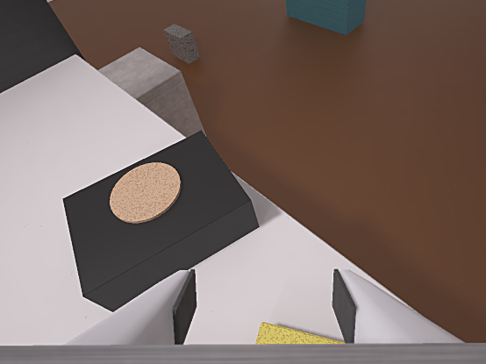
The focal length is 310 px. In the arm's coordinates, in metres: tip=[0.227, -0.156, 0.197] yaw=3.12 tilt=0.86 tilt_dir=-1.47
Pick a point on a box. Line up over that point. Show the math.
Box: at (160, 240)
Going straight down, the gripper lands at: (294, 361)
Offset right in the picture ≈ -0.136 m
Offset up in the picture ≈ 0.111 m
Picture right, in the arm's axes = (cos(yaw), sin(yaw)) = (cos(3.12), sin(3.12)) = (-1.000, 0.022)
Picture up, in the arm's axes = (-sin(yaw), cos(yaw)) = (-0.022, -1.000)
Move = offset right × picture right + offset up × picture up = -0.136 × (-1.000, 0.022) + 0.111 × (-0.022, -1.000) = (0.134, -0.114) m
New position = tip + move = (0.227, -0.156) + (0.134, -0.114) = (0.361, -0.270) m
Length of the move = √(0.134² + (-0.114)²) = 0.176 m
Lined up before moving (within 0.02 m)? 0.176 ≥ 0.02, so no
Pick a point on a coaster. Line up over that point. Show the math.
Coaster: at (145, 192)
Going straight down, the gripper lands at: (294, 361)
Offset right in the picture ≈ -0.168 m
Offset up in the picture ≈ 0.174 m
Picture right, in the arm's axes = (cos(yaw), sin(yaw)) = (cos(3.12), sin(3.12)) = (-1.000, 0.022)
Picture up, in the arm's axes = (-sin(yaw), cos(yaw)) = (-0.022, -1.000)
Move = offset right × picture right + offset up × picture up = -0.168 × (-1.000, 0.022) + 0.174 × (-0.022, -1.000) = (0.164, -0.178) m
New position = tip + move = (0.227, -0.156) + (0.164, -0.178) = (0.391, -0.334) m
Length of the move = √(0.164² + (-0.178)²) = 0.242 m
Lined up before moving (within 0.02 m)? 0.242 ≥ 0.02, so no
